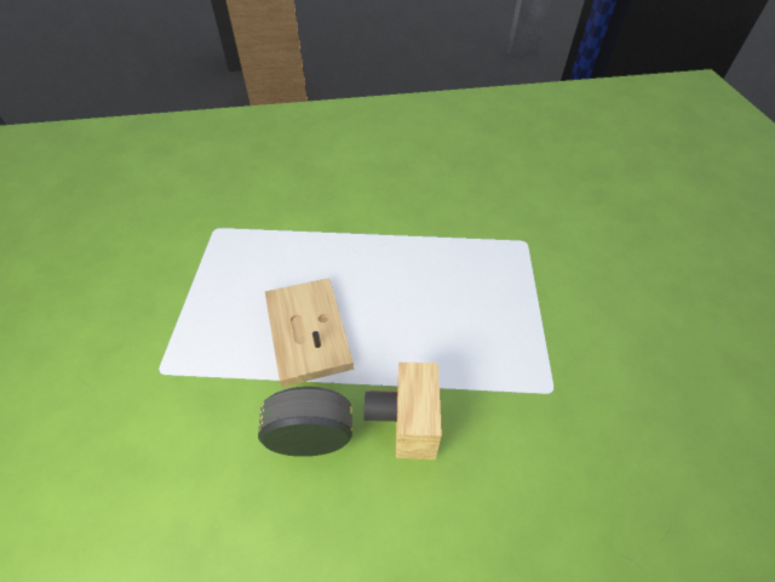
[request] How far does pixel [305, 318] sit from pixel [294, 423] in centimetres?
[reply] 16.9
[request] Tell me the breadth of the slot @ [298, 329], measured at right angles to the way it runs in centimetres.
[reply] 1.3
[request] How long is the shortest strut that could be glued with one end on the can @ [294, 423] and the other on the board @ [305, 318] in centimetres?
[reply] 4.3
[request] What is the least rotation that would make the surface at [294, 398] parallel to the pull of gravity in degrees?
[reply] 83
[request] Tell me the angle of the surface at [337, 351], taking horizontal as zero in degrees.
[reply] 0
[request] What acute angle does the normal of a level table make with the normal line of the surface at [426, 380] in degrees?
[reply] 0
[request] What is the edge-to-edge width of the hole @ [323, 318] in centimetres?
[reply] 1.2
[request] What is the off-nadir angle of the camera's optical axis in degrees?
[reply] 39
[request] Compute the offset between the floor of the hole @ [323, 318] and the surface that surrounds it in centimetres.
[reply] 0.6
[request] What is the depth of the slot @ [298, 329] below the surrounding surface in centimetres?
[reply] 0.5
